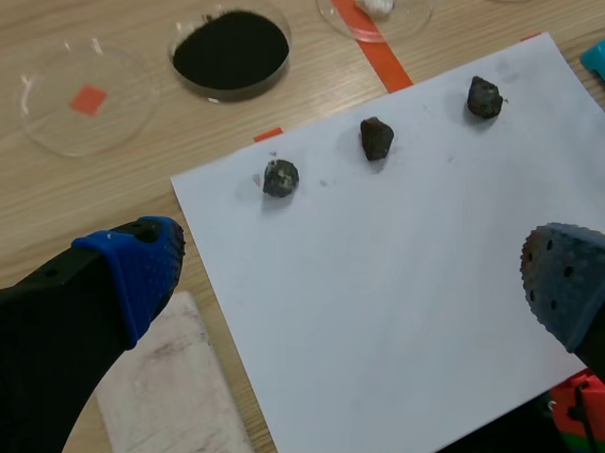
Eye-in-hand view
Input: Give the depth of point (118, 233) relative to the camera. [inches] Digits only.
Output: 3.6
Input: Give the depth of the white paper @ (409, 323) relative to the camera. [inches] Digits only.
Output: 9.5
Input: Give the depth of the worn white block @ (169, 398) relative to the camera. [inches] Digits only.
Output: 8.3
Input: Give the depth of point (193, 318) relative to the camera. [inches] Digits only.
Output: 8.9
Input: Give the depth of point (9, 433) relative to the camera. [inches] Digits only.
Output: 2.5
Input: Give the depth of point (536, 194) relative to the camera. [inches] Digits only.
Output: 10.7
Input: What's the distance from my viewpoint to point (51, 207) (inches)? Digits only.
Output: 10.3
